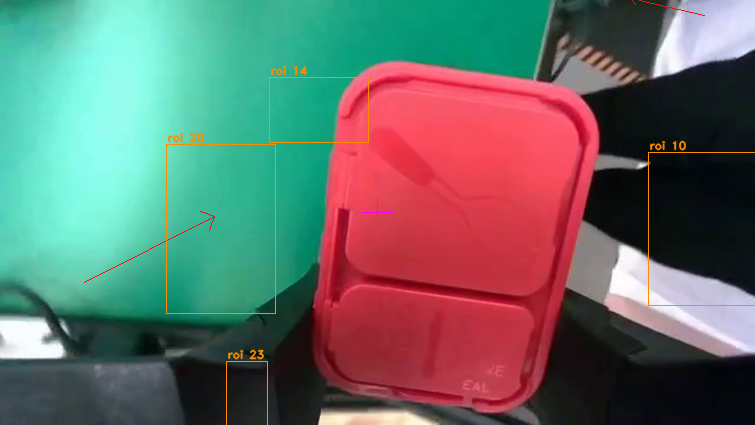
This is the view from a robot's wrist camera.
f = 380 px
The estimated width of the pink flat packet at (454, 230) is 4.8 cm.
